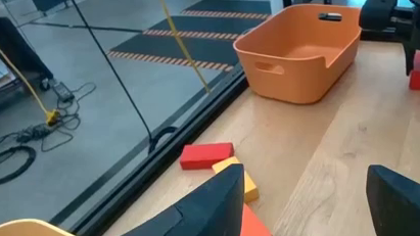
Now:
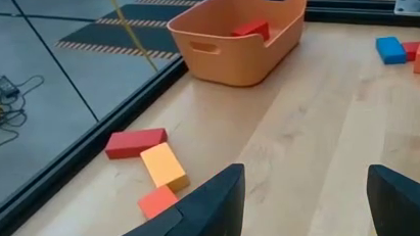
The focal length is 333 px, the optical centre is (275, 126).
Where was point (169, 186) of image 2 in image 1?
hidden
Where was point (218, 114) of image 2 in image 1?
[280, 131]
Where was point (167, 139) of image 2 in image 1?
[234, 153]
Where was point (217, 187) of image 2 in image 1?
on the gripper
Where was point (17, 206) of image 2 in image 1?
[109, 210]
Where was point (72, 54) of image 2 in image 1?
[126, 63]
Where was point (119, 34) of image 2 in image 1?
[169, 44]
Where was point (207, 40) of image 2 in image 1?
[272, 61]
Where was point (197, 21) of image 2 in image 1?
[261, 42]
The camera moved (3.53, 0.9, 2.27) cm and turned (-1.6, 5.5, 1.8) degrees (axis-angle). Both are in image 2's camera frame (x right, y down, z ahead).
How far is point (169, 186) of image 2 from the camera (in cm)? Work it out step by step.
Same point in image 1: hidden, so can't triangulate
Depth by eye ≈ 30.9 cm
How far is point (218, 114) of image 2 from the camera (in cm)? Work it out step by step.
Same point in image 1: (280, 131)
Lens distortion: small
Corrected for the turn = (280, 131) rotated by (1.6, -5.5, -1.8) degrees = (248, 122)
Disparity in x = 248 − 218 = 30 px
Pixels from centre = 248 − 275 = -27 px
Depth = (focal length × move right − pixels from centre × move ahead) ÷ disparity = (333 × 3.53 − (-27) × 2.27) ÷ 30 = (1175.49 − (-61.29)) ÷ 30 = 1236.78 ÷ 30 = 41.2 cm
